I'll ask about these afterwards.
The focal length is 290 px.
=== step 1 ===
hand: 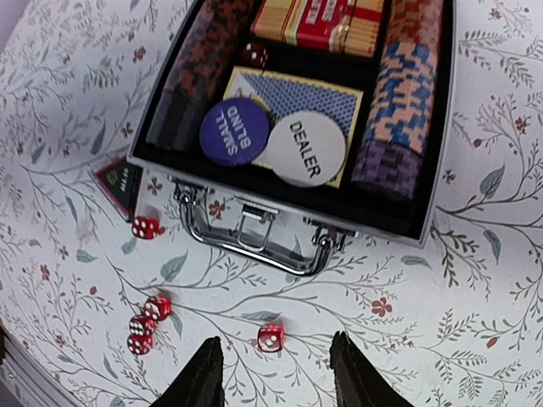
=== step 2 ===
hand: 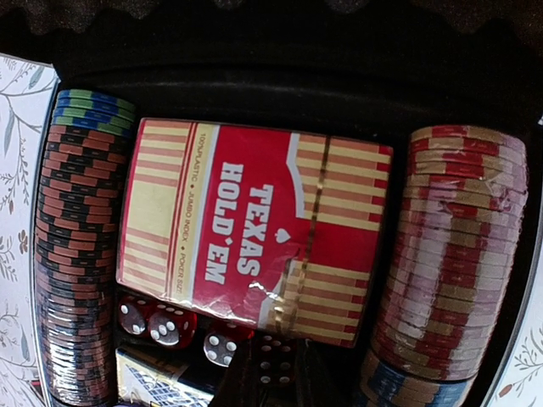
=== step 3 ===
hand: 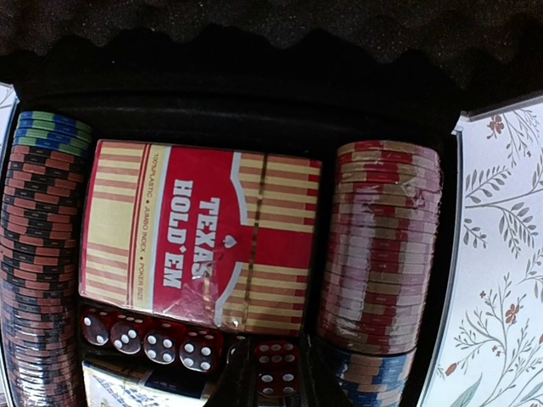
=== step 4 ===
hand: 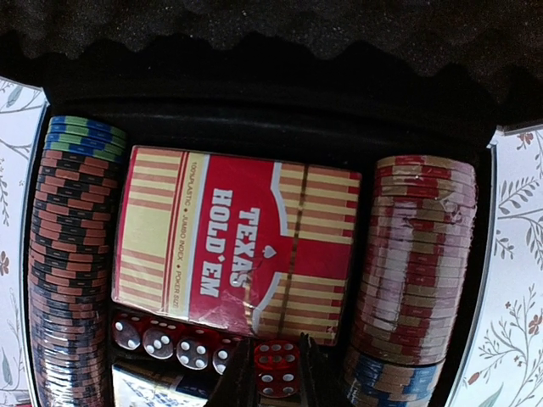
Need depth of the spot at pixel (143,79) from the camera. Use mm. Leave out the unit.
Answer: 92
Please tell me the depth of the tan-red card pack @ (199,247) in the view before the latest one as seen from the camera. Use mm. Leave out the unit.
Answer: 98
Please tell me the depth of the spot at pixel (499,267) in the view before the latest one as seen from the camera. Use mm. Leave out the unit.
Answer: 124
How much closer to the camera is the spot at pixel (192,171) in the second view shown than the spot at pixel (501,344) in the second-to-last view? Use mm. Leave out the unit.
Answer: 28
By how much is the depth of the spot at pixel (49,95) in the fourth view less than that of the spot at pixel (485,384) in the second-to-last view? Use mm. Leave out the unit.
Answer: 21
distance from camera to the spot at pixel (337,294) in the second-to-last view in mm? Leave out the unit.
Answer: 89
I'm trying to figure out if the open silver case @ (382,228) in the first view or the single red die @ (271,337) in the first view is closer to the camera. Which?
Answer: open silver case
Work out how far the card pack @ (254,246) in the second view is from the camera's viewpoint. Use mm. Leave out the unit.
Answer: 88
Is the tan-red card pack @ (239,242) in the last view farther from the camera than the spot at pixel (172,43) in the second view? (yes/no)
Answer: Yes
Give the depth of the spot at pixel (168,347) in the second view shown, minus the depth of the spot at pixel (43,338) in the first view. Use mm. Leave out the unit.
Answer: -138
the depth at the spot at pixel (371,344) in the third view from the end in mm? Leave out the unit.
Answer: 79
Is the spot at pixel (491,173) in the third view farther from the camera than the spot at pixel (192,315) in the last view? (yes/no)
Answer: Yes
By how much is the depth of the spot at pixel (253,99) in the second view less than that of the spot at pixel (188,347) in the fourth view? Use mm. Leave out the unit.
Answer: 21
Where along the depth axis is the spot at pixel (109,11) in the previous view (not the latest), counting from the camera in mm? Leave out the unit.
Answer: 69
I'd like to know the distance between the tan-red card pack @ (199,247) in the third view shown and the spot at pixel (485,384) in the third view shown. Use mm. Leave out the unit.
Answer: 184
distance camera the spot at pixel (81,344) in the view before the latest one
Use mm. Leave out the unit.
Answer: 100
